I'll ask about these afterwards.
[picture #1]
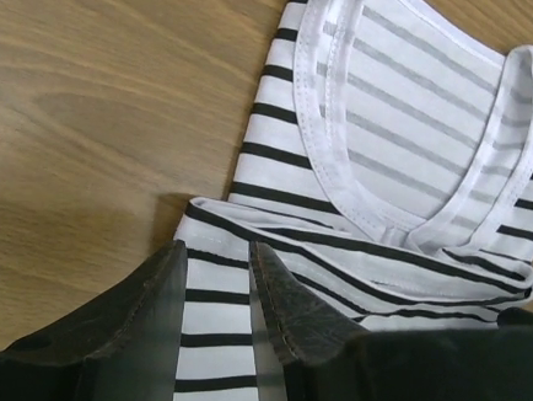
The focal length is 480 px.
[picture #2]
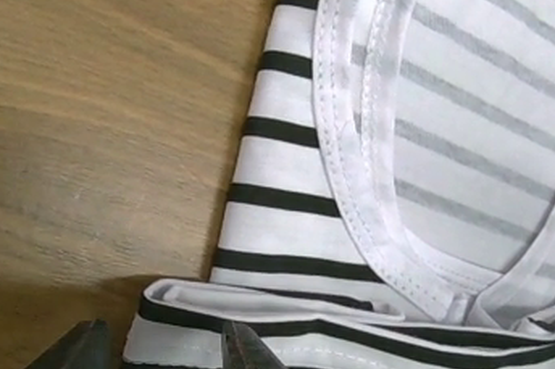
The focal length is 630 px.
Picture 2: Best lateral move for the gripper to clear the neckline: left.
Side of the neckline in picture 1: right.
